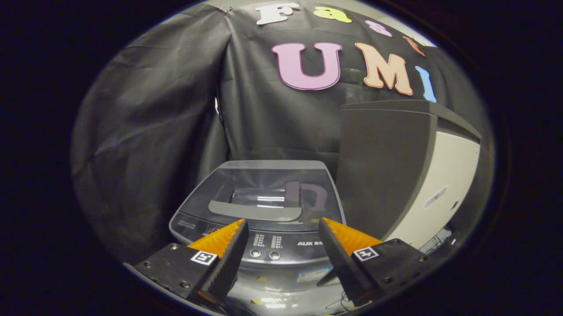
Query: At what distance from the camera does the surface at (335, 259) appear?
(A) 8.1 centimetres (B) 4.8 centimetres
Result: A
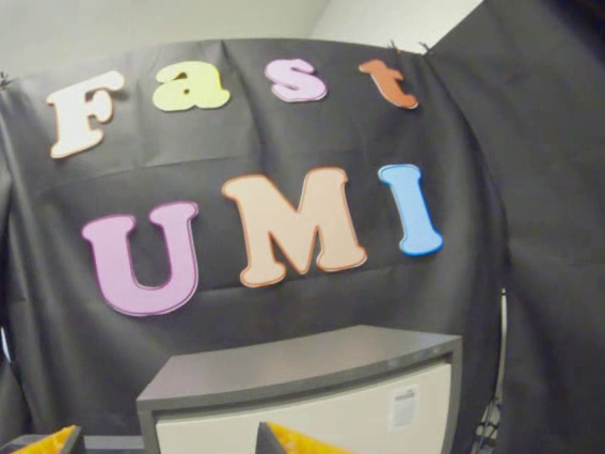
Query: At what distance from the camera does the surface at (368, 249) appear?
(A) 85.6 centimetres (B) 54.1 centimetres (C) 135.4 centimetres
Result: A
